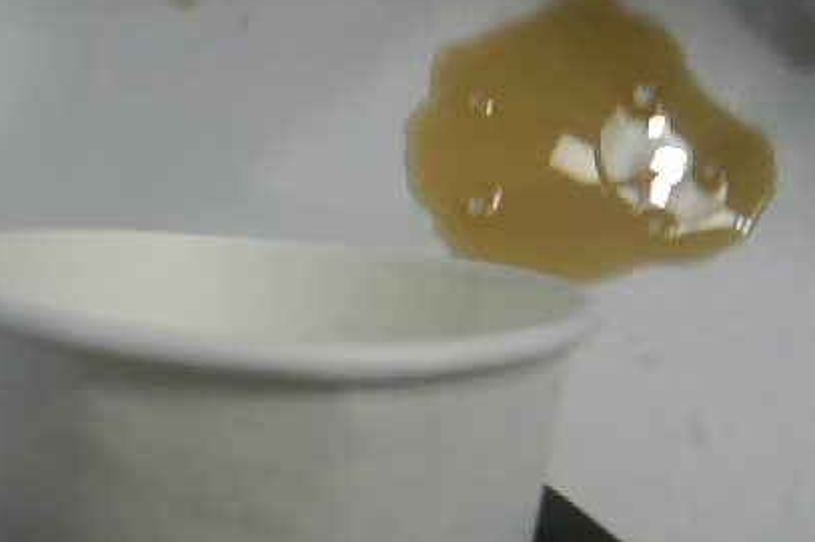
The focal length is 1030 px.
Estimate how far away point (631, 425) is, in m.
0.186
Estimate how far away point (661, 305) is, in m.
0.190
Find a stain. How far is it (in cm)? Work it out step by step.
Position in the image: (571, 153)
Opposite edges: (433, 216), (708, 94)
Size in the image = sqrt((708 - 433)**2 + (216 - 94)**2) = 301 px
Actual size ~ 5.9 cm
Distance = focal length * actual size / size in the image = 1030 * 5.9 / 301 = 20.2 cm
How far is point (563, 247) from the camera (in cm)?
19.2
